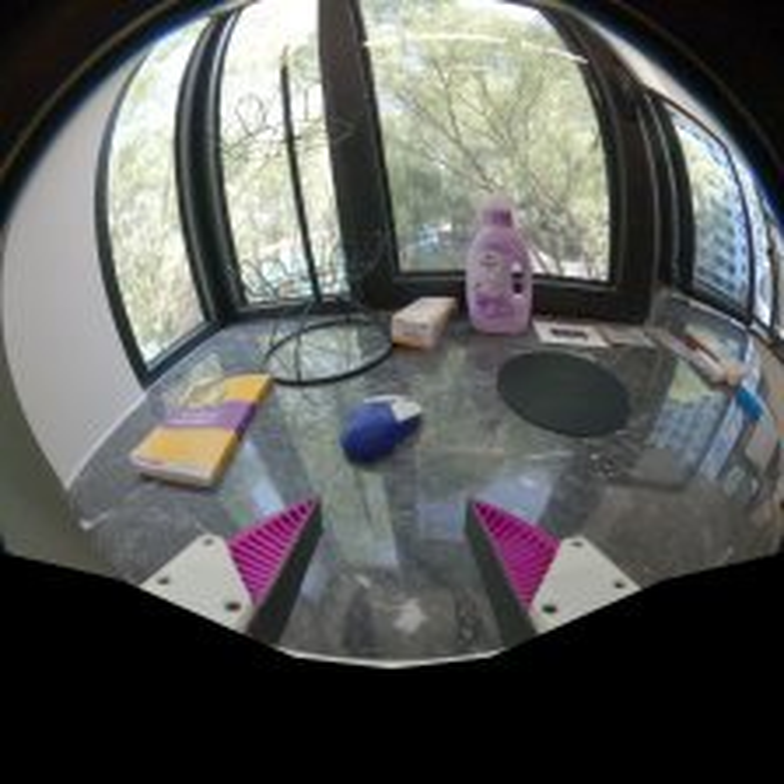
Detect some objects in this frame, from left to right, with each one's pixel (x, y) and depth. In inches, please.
1. yellow and purple book: [197, 435], 14.3 in
2. black wire stand: [306, 355], 22.7 in
3. blue computer mouse: [376, 428], 12.9 in
4. orange and white box: [421, 323], 20.2 in
5. purple detergent bottle: [498, 246], 18.6 in
6. white card: [547, 330], 22.1 in
7. round black mouse pad: [561, 393], 15.3 in

